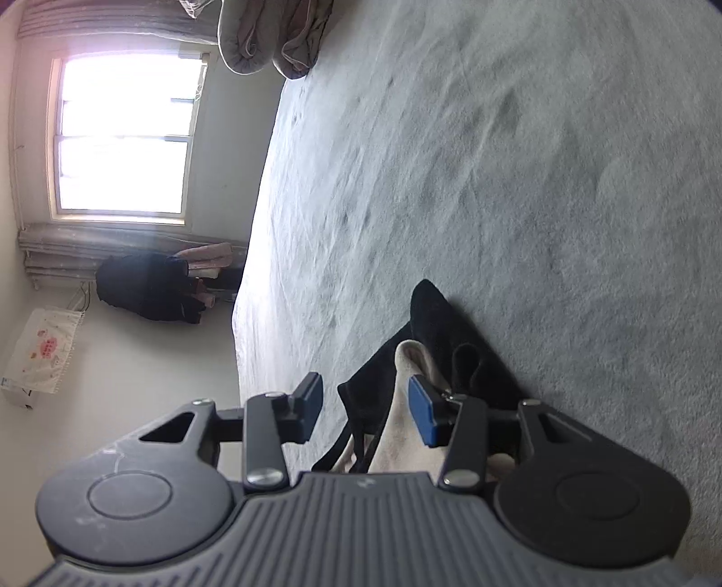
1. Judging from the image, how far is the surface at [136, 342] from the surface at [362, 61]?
261.4 centimetres.
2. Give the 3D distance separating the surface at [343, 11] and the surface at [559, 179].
62.5 centimetres.
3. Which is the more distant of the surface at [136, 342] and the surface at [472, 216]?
The surface at [136, 342].
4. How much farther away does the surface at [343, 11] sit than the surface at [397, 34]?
19.4 centimetres.
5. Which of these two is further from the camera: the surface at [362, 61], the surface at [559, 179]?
The surface at [362, 61].
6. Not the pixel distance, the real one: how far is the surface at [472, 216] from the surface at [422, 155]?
8.2 centimetres.
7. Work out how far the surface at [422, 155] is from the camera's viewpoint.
24.5 centimetres.
